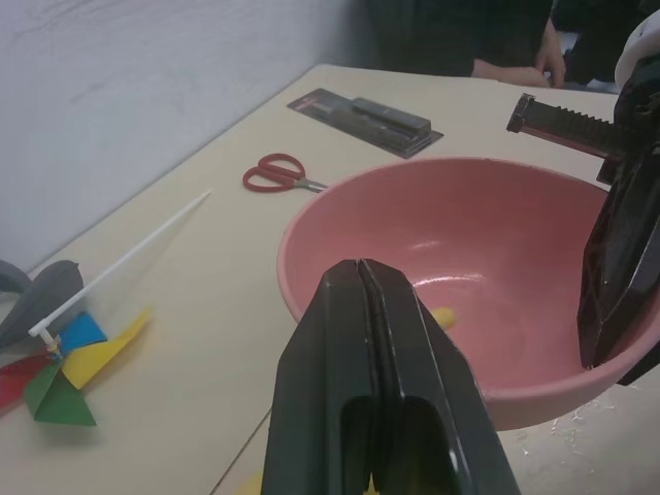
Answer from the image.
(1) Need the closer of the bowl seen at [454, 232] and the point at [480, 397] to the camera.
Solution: point at [480, 397]
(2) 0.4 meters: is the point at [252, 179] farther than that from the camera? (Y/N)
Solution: Y
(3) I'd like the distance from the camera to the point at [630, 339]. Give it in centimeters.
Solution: 11.4
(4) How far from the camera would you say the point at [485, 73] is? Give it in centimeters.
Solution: 90.8
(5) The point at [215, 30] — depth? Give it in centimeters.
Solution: 65.8
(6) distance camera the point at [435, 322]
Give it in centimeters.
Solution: 7.1
